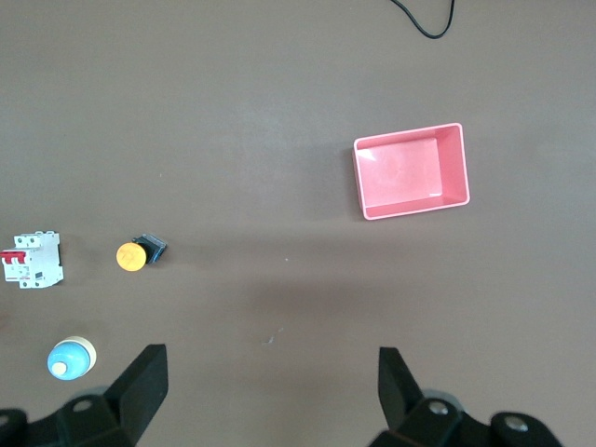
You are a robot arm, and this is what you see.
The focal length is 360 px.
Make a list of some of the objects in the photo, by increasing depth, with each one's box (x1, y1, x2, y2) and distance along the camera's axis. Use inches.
- white circuit breaker: [0, 231, 63, 289], 19.7 in
- blue and white bottle: [47, 336, 97, 381], 21.1 in
- pink plastic box: [353, 123, 469, 220], 21.3 in

